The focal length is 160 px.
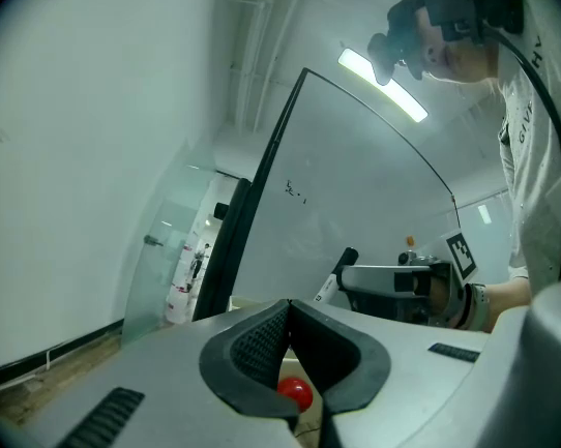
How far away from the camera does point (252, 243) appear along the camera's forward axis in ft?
0.754

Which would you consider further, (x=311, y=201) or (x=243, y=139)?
(x=243, y=139)

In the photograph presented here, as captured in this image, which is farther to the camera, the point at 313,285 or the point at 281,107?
the point at 281,107

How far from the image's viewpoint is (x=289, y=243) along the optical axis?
0.250m

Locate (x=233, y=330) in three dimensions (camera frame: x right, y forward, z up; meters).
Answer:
(-0.024, 0.067, -0.052)

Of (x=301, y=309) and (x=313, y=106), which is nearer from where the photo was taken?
(x=301, y=309)

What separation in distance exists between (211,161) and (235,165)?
42.2 cm

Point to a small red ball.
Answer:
(294,391)

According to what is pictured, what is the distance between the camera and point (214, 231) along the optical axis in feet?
8.627

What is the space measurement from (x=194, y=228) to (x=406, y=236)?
2706 millimetres

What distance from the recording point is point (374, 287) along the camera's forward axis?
139 mm

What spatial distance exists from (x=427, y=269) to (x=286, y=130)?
1.143 feet

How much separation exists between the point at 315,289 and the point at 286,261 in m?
0.070

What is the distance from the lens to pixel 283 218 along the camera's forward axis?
257 millimetres

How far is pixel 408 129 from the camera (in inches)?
72.48

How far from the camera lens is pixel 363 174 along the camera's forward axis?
1.207ft

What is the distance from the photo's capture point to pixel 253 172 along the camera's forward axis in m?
2.723

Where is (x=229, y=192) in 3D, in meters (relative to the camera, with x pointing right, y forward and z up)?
(-0.914, 2.704, 0.554)
